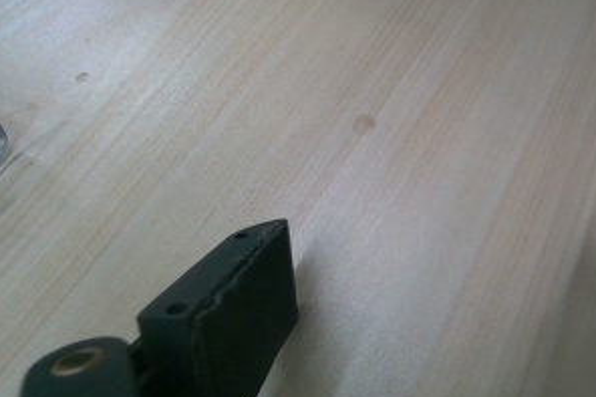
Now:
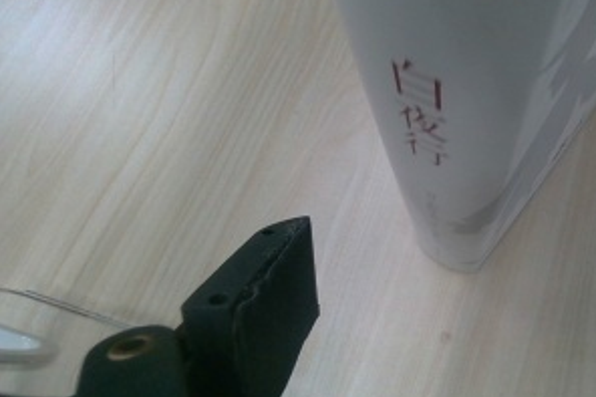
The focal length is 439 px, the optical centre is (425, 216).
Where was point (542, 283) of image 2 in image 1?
[558, 66]
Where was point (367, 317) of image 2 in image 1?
[232, 81]
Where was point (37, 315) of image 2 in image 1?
out of view
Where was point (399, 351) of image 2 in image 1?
[275, 138]
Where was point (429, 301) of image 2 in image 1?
[350, 69]
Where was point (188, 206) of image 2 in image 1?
out of view
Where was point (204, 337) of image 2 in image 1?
on the gripper
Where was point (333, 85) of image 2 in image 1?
out of view
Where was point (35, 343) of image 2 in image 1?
out of view
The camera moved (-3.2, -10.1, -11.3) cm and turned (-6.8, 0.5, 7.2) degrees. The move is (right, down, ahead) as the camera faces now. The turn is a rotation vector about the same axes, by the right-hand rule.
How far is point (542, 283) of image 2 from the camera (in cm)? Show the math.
In image 1: (558, 66)
Lens distortion: small
Without the rotation = (558, 66) rotated by (6.8, -0.5, -7.2) degrees = (536, -11)
Disparity in y = -11 - 283 = -294 px
Pixels from centre = -11 - 216 = -227 px
Depth = (focal length · move down - pixels from centre · move ahead) / disparity = (439 · (-10.1) - (-227) · (-11.3)) / (-294) = (-4433.9 - 2565.1) / (-294) = -6999 / (-294) = 23.8 cm
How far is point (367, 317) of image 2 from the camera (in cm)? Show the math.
In image 1: (232, 81)
Lens distortion: small
Without the rotation = (232, 81) rotated by (6.8, -0.5, -7.2) degrees = (200, 48)
Disparity in y = 48 - 317 = -269 px
Pixels from centre = 48 - 216 = -168 px
Depth = (focal length · move down - pixels from centre · move ahead) / disparity = (439 · (-10.1) - (-168) · (-11.3)) / (-269) = (-4433.9 - 1898.4) / (-269) = -6332.3 / (-269) = 23.5 cm
